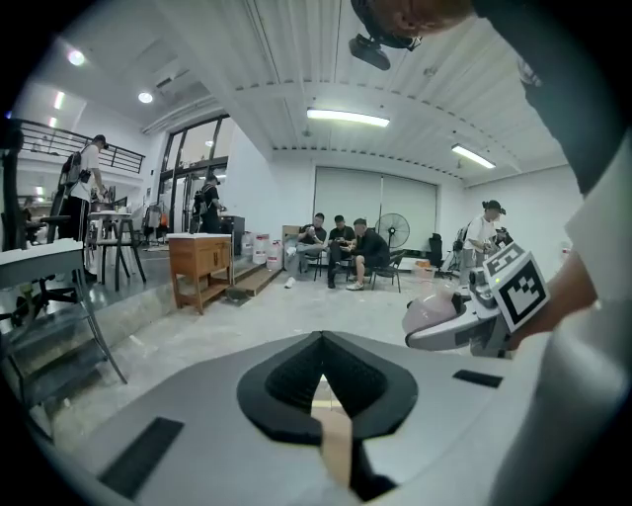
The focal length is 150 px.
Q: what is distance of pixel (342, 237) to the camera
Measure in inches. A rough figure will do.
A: about 107 inches
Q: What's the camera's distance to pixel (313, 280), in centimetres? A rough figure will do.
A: about 259 centimetres
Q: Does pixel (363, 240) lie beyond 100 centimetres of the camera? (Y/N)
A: Y
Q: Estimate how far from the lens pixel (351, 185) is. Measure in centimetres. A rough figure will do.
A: about 345 centimetres
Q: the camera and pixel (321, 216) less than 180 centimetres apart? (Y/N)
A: N
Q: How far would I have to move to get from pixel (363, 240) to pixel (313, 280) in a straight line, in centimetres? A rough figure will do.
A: about 109 centimetres
